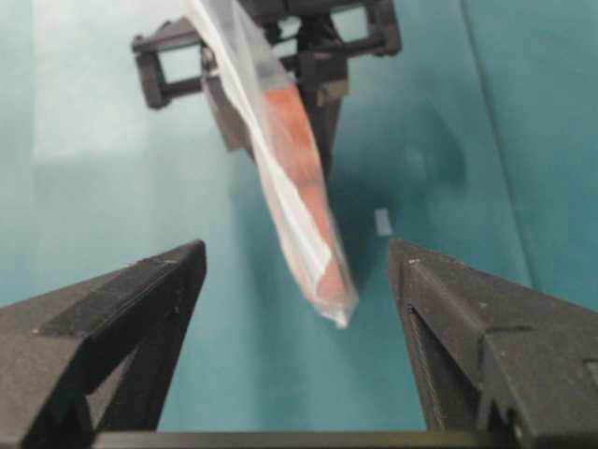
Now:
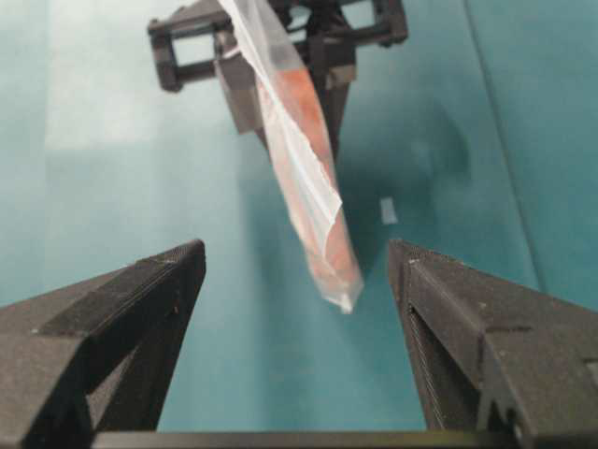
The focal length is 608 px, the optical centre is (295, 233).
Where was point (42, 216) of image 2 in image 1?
[31, 227]
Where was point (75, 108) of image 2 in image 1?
[63, 116]
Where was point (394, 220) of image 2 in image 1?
[389, 232]
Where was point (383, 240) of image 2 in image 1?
[379, 251]
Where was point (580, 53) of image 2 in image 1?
[578, 57]
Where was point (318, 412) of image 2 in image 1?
[314, 427]
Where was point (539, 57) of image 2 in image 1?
[536, 61]
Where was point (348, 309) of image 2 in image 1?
[343, 322]
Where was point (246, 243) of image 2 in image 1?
[239, 254]
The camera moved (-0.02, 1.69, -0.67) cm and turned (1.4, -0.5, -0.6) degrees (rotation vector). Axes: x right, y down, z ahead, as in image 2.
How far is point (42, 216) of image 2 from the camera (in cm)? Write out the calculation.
In image 1: (31, 227)
Lens distortion: small
With the camera's turn undone = (31, 227) rotated by (-1.4, 0.5, 0.6) degrees = (37, 239)
Parallax in y = 239 - 216 = 23 px
Pixels from centre = 239 - 233 = 6 px
Depth = (focal length * move down - pixels from centre * move ahead) / parallax = (608 * 1.69 - 6 * (-0.67)) / 23 = (1027.52 - (-4.02)) / 23 = 1031.54 / 23 = 44.8 cm
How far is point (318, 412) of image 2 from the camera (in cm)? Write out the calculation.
In image 1: (314, 427)
Lens distortion: small
With the camera's turn undone = (314, 427) rotated by (-1.4, 0.5, 0.6) degrees = (317, 444)
Parallax in y = 444 - 412 = 32 px
Pixels from centre = 444 - 233 = 211 px
Depth = (focal length * move down - pixels from centre * move ahead) / parallax = (608 * 1.69 - 211 * (-0.67)) / 32 = (1027.52 - (-141.37)) / 32 = 1168.89 / 32 = 36.5 cm
